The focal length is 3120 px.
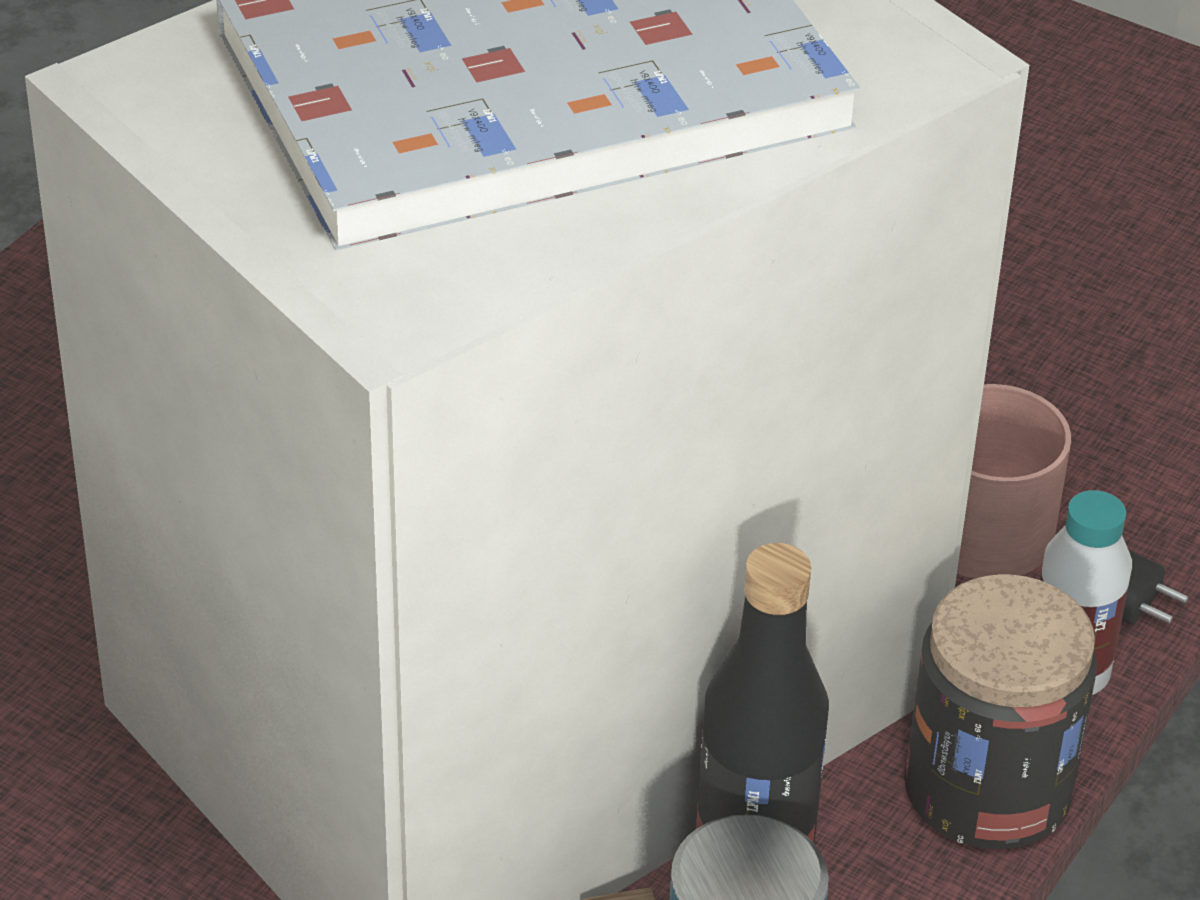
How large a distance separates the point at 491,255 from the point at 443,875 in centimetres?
33.0

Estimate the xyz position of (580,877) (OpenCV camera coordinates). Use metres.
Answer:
(-0.010, 0.214, 1.563)

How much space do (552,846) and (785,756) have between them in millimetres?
127

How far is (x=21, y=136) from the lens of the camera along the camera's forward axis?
10.997ft

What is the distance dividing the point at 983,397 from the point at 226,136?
1.859 ft

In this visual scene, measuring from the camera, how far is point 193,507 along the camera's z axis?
57.25 inches

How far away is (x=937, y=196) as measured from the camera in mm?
1425

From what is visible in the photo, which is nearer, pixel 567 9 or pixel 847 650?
pixel 567 9

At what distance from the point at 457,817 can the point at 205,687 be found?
163 mm

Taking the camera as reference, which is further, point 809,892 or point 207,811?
point 207,811

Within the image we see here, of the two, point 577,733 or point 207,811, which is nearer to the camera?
point 577,733

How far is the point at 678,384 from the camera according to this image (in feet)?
4.517

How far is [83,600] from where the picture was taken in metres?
1.738

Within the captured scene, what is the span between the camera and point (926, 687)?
1.575 m

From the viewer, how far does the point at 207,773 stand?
1.595m

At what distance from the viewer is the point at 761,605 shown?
1.443 m

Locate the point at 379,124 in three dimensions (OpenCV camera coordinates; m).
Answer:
(-0.095, -0.140, 1.340)

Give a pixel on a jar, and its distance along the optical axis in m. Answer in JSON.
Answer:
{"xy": [1000, 711], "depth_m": 1.548}
